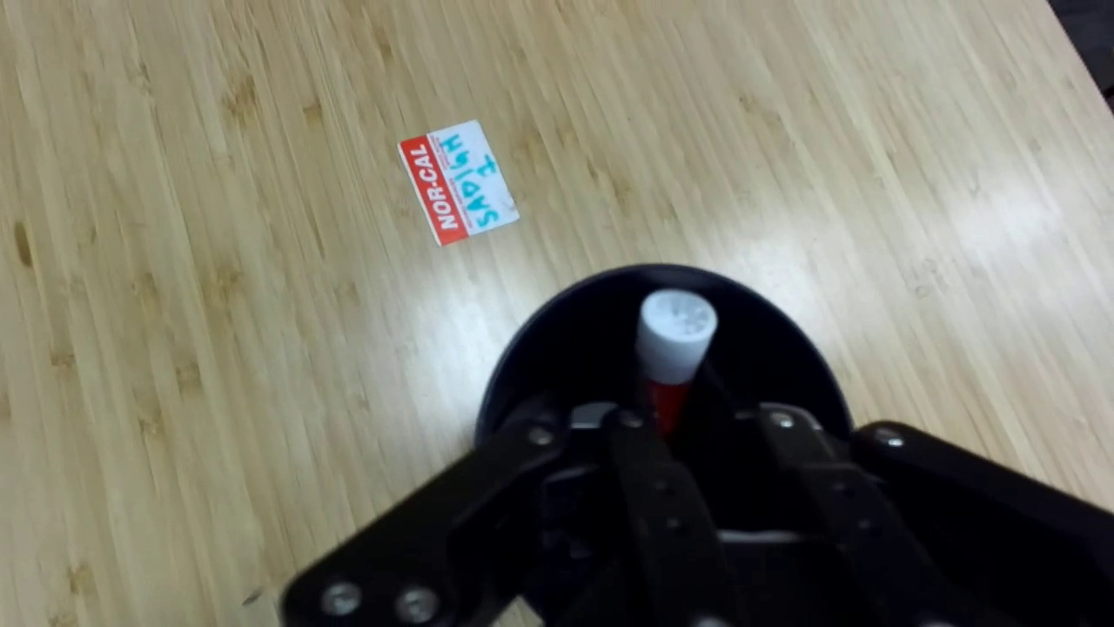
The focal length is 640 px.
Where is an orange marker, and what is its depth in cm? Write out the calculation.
Pixel: (673, 361)
Opposite edges: (635, 345), (697, 370)
Size in the image = sqrt((697 - 635)**2 + (370 - 345)**2) = 67 px
Real size ~ 1.6 cm
Distance = focal length * real size / size in the image = 640 * 1.6 / 67 = 15.3 cm
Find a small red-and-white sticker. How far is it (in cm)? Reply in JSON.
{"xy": [458, 183], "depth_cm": 27.4}
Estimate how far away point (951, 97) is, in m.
0.325
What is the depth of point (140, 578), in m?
0.221
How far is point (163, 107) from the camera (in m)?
0.262
